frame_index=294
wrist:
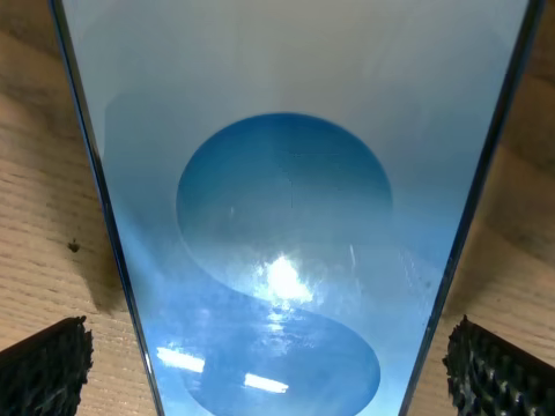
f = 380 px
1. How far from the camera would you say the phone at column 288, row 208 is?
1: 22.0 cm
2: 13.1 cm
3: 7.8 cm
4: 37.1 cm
3
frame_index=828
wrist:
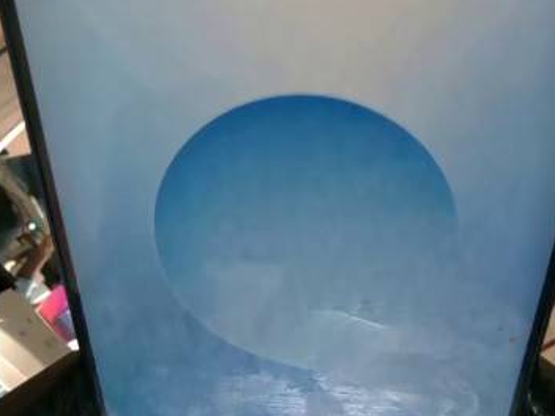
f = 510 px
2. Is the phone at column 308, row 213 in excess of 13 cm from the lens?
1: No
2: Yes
1
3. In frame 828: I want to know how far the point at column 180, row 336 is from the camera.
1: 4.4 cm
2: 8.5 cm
2
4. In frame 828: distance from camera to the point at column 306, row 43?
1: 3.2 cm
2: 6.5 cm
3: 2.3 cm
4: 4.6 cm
2
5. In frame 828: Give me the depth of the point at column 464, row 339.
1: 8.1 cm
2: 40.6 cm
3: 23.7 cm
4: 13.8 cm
1
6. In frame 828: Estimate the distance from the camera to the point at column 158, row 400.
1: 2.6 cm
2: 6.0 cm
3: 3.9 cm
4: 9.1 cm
4
